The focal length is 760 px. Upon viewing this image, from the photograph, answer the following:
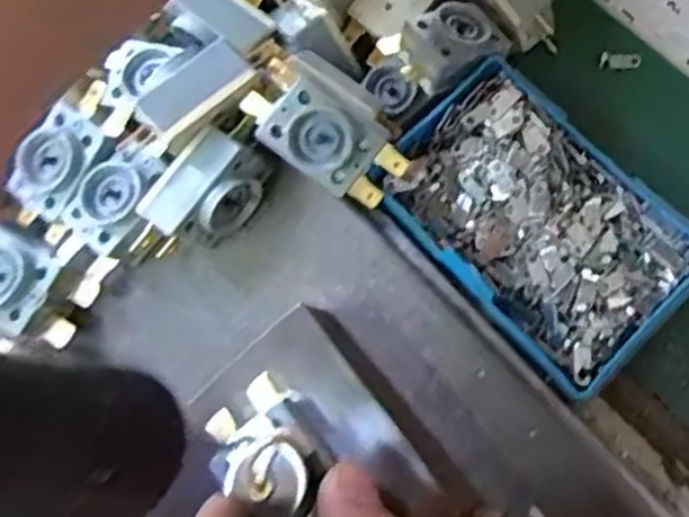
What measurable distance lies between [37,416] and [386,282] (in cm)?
12.5

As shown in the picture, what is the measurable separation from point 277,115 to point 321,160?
0.02m

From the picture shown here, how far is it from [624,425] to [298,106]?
0.16 m

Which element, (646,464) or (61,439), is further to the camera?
(646,464)

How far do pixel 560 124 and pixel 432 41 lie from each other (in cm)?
5.9

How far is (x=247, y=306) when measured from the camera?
0.29m

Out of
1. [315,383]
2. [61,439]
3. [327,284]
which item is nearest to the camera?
[61,439]

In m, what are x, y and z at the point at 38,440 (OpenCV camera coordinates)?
(-0.056, 0.033, 0.172)

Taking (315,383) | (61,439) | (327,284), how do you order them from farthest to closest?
1. (327,284)
2. (315,383)
3. (61,439)

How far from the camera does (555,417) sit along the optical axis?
9.96 inches

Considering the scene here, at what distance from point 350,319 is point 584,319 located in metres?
0.08

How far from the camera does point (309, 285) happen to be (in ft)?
0.93

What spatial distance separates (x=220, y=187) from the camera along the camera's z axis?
275 mm

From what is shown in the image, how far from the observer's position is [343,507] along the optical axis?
21.5 cm

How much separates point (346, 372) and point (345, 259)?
1.85 inches

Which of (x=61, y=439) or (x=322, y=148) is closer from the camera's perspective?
(x=61, y=439)

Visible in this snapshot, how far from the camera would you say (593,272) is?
10.45 inches

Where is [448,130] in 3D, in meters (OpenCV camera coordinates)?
(0.039, -0.049, 0.290)

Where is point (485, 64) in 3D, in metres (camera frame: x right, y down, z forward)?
(0.053, -0.075, 0.284)

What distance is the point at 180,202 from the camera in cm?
27.6

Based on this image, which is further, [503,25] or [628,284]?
[503,25]

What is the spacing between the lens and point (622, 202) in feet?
0.87

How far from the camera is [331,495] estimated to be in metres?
0.22
